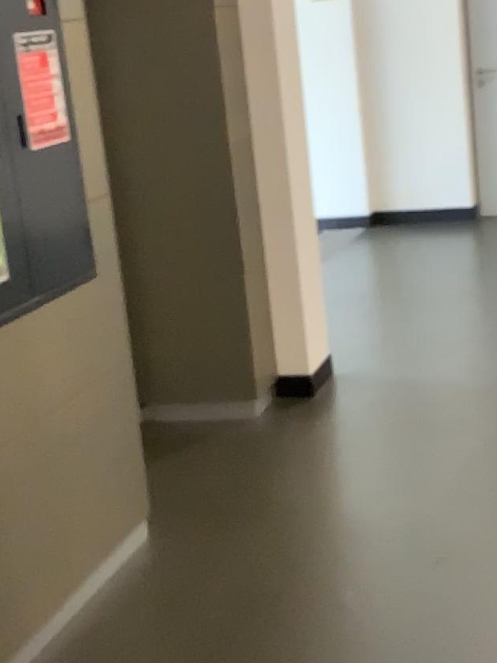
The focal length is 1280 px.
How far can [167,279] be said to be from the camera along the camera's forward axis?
4981 millimetres

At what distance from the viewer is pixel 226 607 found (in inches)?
138

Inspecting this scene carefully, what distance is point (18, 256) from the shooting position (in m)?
3.34

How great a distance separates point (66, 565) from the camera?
3.54 meters

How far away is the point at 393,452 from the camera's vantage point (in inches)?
178

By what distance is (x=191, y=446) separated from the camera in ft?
15.8

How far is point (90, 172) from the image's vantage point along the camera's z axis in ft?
12.3

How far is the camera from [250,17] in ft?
16.0
